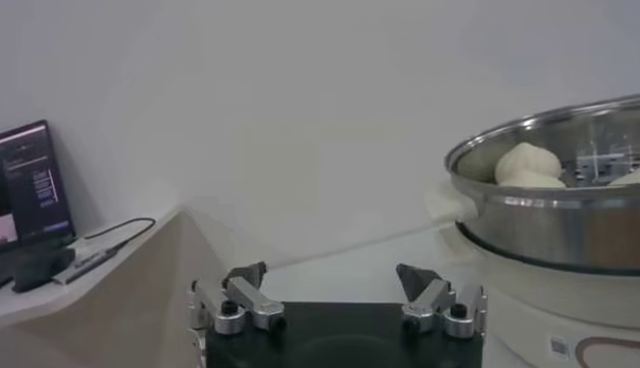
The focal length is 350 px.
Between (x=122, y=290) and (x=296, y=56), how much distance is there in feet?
2.227

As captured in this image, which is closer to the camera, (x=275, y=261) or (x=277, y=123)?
(x=277, y=123)

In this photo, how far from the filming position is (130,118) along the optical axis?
711 millimetres

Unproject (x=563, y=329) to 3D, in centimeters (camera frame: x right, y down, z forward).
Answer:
(22.9, 13.6, 32.3)

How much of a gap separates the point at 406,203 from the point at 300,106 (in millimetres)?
291

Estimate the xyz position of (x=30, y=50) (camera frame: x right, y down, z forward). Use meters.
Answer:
(-0.576, -0.265, 0.687)

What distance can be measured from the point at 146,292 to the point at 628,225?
89.1 centimetres

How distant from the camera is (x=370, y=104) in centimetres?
67.0

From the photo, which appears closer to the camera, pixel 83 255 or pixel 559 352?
pixel 559 352

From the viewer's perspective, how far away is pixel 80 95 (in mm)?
704

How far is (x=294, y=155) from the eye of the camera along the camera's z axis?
0.708 m

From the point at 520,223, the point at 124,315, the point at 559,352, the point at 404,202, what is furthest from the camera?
the point at 124,315

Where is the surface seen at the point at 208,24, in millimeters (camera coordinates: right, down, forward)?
(-209, -299, 652)

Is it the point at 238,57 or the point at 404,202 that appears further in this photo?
the point at 404,202

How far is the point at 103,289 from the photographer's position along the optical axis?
32.67 inches

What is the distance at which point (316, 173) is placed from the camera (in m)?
0.715

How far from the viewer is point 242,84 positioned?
67.7 centimetres

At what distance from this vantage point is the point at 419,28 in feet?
2.055

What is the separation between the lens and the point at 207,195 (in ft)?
2.444

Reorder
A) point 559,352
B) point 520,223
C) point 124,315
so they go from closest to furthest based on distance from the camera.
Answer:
1. point 520,223
2. point 559,352
3. point 124,315

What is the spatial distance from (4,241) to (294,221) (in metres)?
0.606

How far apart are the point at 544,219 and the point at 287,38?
1.743 ft

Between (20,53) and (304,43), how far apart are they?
0.569m
